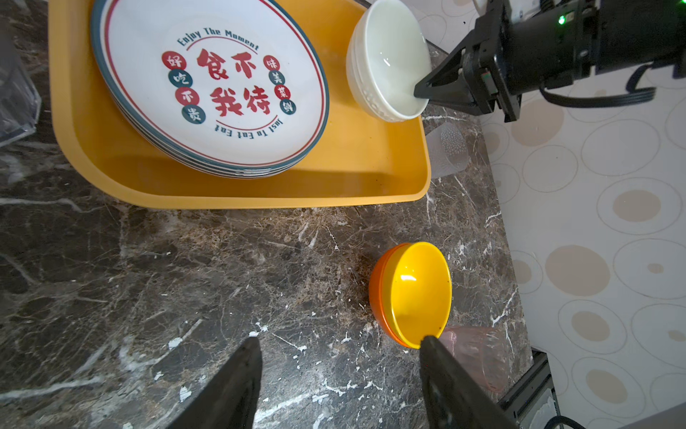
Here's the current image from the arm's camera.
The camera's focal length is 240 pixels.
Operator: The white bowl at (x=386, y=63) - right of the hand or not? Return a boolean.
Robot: true
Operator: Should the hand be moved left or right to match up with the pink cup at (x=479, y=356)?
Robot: Right, no doubt.
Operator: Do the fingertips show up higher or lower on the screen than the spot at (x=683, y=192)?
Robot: In the image, the fingertips appear lower than the spot at (x=683, y=192).
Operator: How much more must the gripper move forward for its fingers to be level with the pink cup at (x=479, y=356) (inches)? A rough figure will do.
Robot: Around 5 inches forward.
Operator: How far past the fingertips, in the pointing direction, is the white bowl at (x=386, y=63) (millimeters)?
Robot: 282 millimeters from the fingertips.
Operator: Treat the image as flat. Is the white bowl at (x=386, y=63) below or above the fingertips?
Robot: The white bowl at (x=386, y=63) appears above the fingertips in the image.
